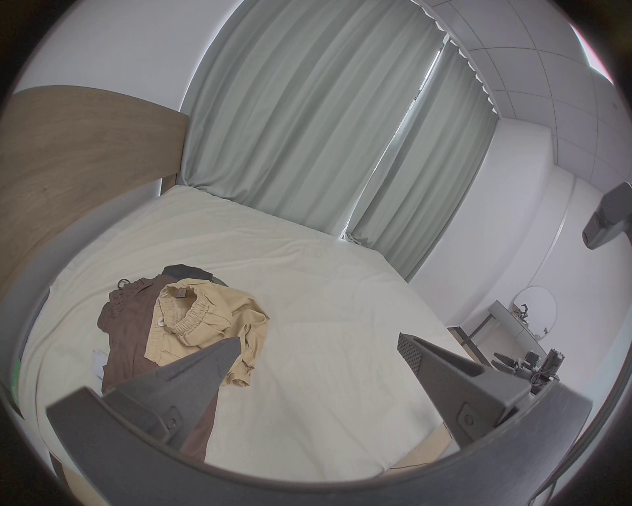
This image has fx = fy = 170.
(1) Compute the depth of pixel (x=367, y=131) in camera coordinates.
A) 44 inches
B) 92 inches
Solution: A) 44 inches
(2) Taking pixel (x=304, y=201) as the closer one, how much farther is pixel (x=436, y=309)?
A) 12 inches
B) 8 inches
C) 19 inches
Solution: C) 19 inches
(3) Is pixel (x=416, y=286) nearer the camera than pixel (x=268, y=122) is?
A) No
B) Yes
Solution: A) No
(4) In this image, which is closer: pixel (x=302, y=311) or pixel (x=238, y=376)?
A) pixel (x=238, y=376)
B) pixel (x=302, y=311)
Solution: A) pixel (x=238, y=376)
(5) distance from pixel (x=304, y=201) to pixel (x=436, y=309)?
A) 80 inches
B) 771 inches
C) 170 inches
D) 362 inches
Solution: A) 80 inches
